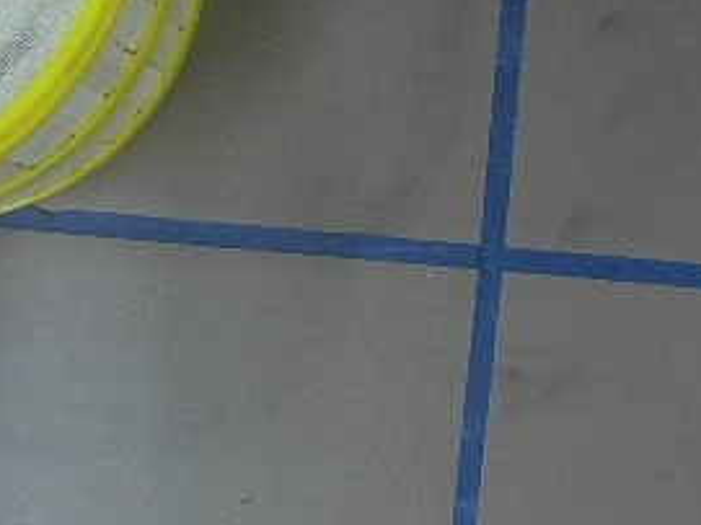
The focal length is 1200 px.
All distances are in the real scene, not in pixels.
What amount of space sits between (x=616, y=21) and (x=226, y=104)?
15.7 cm

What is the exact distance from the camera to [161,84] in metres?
0.468

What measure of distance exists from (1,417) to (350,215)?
166mm

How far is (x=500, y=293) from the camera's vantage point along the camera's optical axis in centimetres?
48.3

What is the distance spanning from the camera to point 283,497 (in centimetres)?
49.2

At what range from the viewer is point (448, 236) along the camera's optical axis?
0.484 m

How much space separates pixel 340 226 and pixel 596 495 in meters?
0.153

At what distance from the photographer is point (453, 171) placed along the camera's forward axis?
48.3cm

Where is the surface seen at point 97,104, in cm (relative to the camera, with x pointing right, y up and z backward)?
(-8.3, 5.1, -40.7)

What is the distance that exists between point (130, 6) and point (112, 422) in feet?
0.605

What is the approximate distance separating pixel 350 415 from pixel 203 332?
2.71 inches

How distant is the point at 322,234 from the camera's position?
1.595ft

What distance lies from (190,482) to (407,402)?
96 mm

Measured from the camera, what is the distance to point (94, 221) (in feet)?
1.609

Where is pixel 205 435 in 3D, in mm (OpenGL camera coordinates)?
(-60, -71, -492)

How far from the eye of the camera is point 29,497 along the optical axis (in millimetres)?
497

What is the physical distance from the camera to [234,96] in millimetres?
486

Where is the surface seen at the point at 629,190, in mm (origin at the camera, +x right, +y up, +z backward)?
(112, 29, -479)
